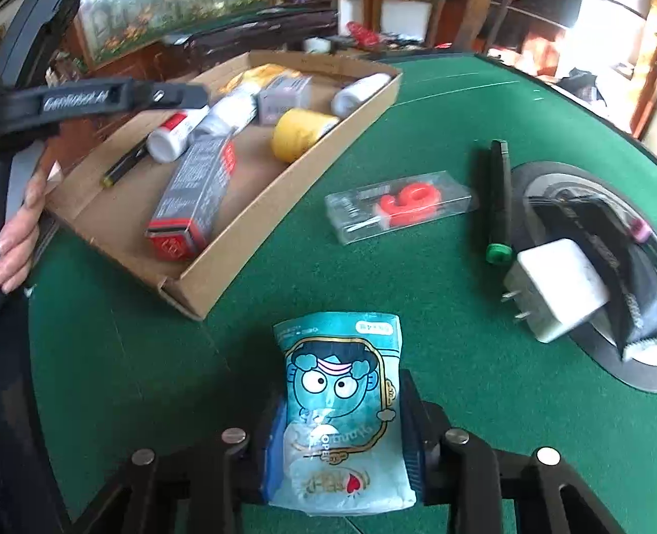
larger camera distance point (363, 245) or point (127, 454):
point (363, 245)
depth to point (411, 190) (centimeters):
18.5
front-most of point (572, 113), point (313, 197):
point (313, 197)
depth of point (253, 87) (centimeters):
24.0
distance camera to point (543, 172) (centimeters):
22.6
